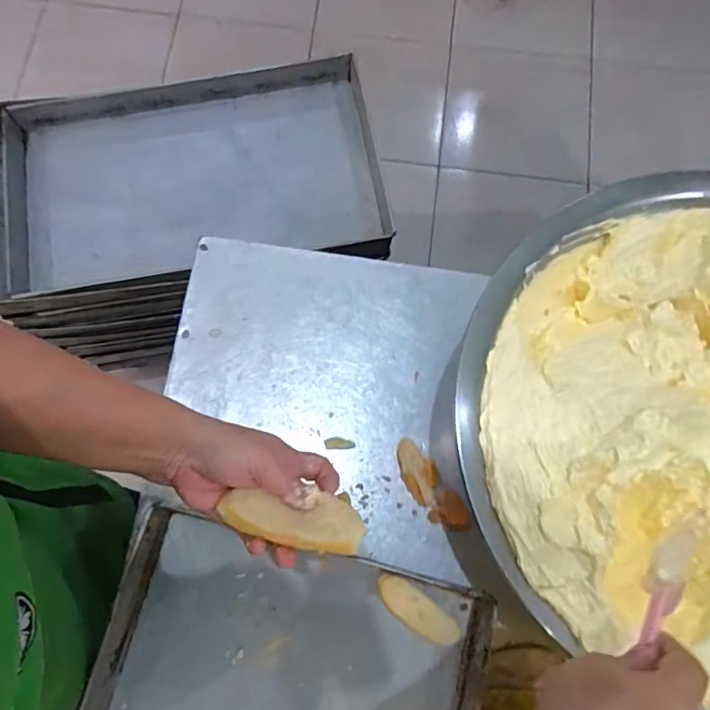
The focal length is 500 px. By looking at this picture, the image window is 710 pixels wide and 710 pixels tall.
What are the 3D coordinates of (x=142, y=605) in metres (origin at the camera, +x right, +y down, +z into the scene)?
(-0.233, 0.275, 0.515)

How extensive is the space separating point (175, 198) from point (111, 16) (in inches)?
49.02

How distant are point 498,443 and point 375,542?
21.4cm

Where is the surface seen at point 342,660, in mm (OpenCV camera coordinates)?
(-13, 329, 515)

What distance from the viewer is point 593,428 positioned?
0.417 m

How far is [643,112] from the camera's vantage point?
5.559ft

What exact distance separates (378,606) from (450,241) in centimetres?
115.8

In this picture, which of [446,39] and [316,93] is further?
[446,39]

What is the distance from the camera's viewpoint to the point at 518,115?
178.4 centimetres

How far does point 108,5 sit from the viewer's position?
1684 millimetres

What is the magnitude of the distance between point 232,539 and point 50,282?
51.9 cm

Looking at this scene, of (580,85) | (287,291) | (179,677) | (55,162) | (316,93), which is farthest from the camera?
(580,85)

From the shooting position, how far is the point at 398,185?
1.475 metres

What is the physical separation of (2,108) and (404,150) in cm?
105.2

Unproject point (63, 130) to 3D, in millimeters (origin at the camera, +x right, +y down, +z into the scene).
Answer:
(-533, -407, 916)

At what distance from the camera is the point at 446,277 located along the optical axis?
65.2 cm

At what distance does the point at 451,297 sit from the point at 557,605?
0.366 m

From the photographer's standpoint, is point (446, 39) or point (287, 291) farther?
point (446, 39)

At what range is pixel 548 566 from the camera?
0.395 meters

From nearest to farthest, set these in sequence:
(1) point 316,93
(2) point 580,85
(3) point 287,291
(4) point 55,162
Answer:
1. (3) point 287,291
2. (4) point 55,162
3. (1) point 316,93
4. (2) point 580,85

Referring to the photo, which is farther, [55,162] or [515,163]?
[515,163]

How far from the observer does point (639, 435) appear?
1.296 feet

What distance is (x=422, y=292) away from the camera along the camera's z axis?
64.5 cm
